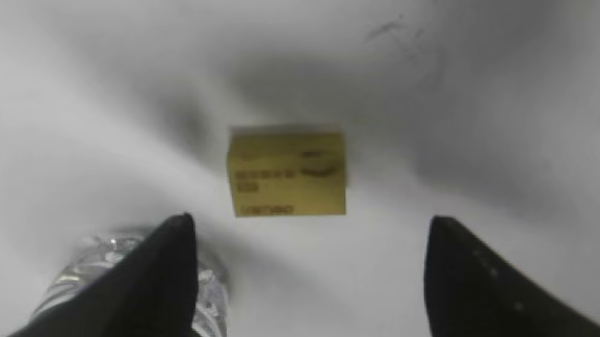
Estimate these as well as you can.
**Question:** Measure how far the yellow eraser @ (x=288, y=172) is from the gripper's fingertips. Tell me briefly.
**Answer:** The gap from the gripper tips to the yellow eraser @ (x=288, y=172) is around 29 mm.

